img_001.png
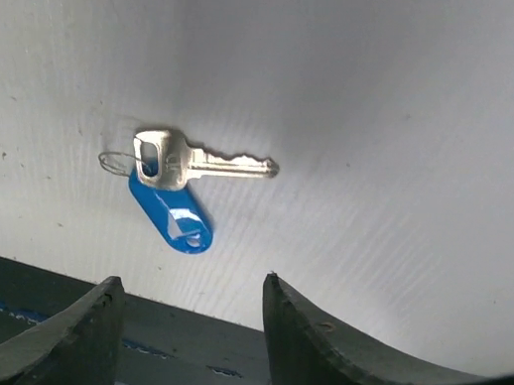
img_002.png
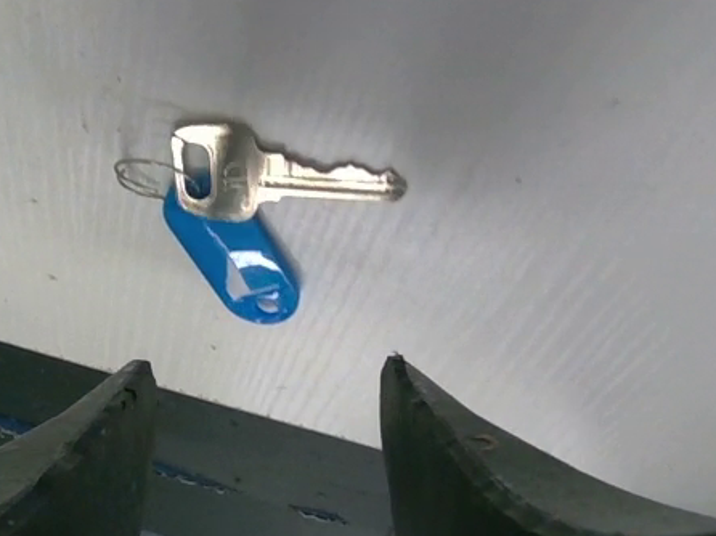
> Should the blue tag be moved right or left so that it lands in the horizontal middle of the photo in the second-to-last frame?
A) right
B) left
A
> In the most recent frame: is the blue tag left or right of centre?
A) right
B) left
B
